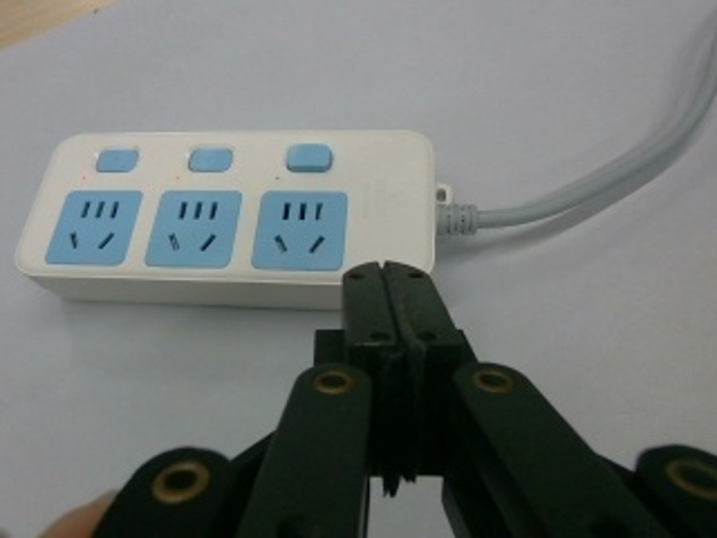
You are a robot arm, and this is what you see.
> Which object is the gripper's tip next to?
The power strip
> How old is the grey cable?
Can't tell from the photo
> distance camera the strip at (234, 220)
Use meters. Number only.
0.187
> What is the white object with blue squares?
It is a power strip with three outlets.
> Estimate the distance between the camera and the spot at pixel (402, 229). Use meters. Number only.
0.181
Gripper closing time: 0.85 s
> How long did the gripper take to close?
0.85 s
